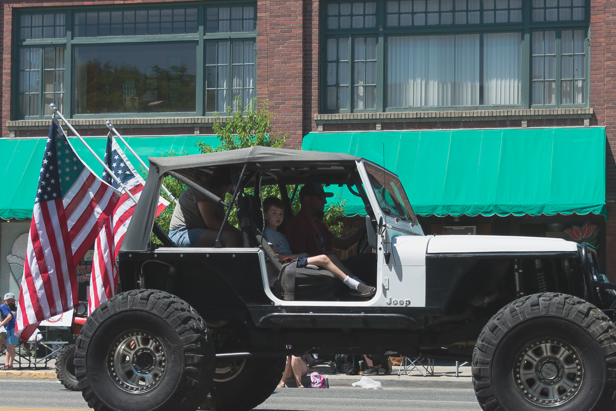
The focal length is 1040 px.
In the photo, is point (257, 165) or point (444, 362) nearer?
point (257, 165)

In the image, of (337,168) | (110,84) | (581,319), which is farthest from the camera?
(110,84)

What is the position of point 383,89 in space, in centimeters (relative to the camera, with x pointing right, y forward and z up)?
(165, 2289, 251)

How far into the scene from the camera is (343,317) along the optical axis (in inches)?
357

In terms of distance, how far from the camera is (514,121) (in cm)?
2193

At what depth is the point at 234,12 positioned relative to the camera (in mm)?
23907

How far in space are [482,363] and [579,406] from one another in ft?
2.69

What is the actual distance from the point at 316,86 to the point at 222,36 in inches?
104

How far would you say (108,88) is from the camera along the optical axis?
2433cm

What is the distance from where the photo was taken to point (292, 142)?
74.8 feet

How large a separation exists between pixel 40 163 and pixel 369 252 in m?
15.4

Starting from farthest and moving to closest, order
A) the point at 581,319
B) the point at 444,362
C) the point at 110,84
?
1. the point at 110,84
2. the point at 444,362
3. the point at 581,319

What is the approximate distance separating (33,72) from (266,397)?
1586cm

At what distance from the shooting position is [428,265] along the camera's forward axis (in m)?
8.85

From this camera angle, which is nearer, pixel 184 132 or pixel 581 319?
pixel 581 319

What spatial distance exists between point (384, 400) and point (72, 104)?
13.7 meters

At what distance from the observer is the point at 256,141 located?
20866mm

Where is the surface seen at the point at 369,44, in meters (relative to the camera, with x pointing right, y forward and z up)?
(1.36, 23.18, 3.54)

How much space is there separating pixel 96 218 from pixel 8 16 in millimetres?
14976

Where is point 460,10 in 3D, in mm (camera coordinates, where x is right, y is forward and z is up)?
(3325, 22975, 4242)

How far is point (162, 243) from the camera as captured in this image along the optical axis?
33.3 ft

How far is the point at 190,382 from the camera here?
29.3 ft
